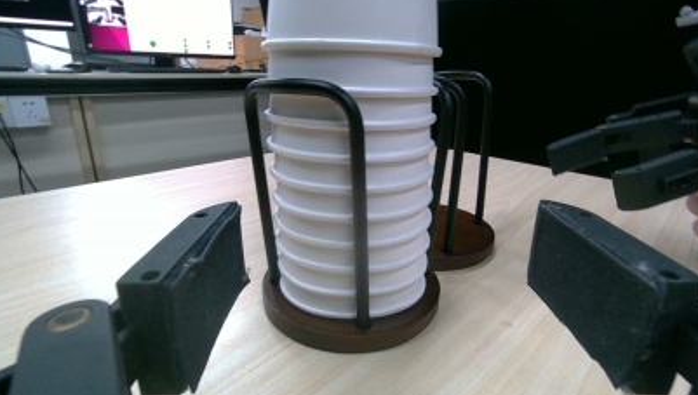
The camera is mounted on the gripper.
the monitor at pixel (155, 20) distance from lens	145 cm
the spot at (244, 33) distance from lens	382 cm
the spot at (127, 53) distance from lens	143 cm
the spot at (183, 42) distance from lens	155 cm
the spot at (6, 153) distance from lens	110 cm
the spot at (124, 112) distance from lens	131 cm
